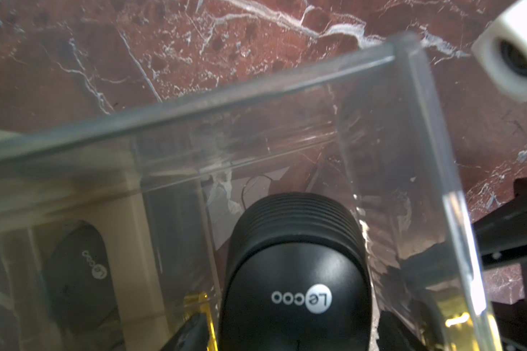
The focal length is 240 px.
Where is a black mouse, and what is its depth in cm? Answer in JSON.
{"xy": [296, 308], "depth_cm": 8.2}
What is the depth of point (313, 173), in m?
0.198
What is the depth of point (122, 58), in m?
0.203
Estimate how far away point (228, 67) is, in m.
0.199
